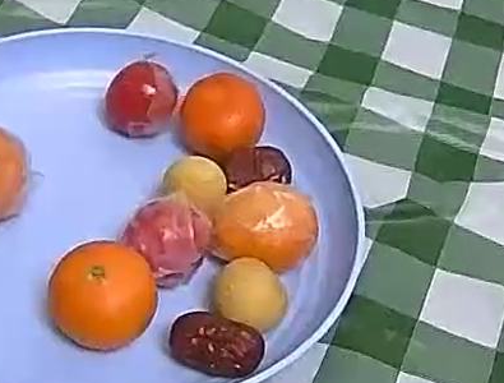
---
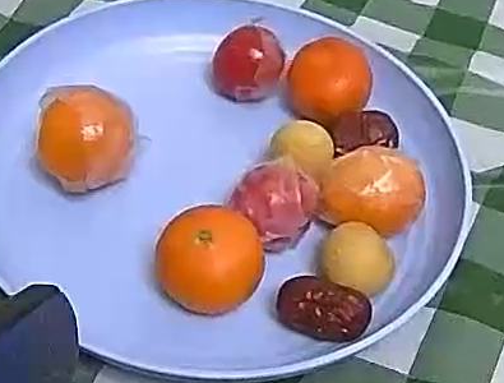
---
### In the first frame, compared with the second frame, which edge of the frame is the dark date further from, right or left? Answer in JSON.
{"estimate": "right"}

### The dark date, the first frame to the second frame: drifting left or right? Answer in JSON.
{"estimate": "right"}

